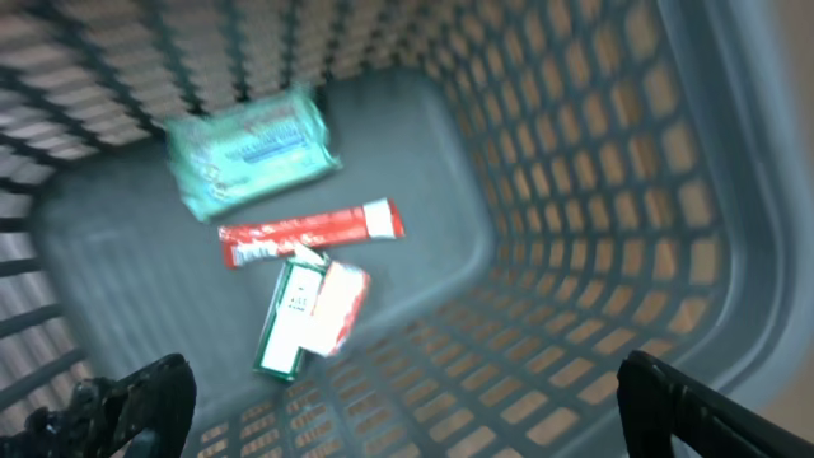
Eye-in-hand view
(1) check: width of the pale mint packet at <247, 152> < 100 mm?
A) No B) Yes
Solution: B)
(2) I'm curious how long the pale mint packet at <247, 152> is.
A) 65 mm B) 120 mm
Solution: B)
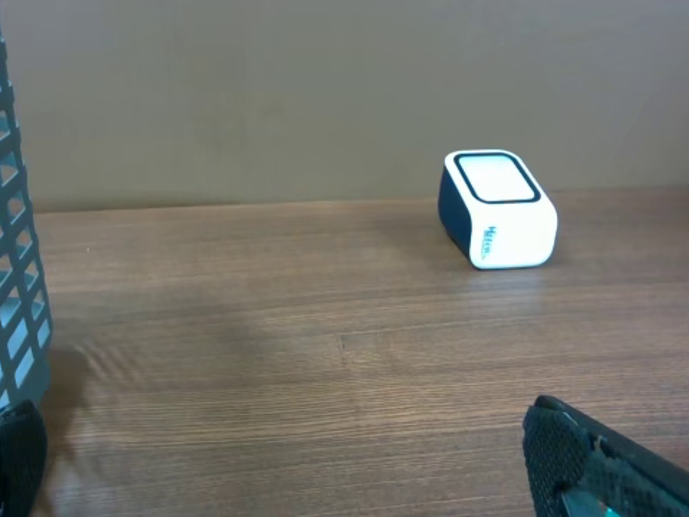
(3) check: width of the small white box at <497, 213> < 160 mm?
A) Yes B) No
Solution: A)
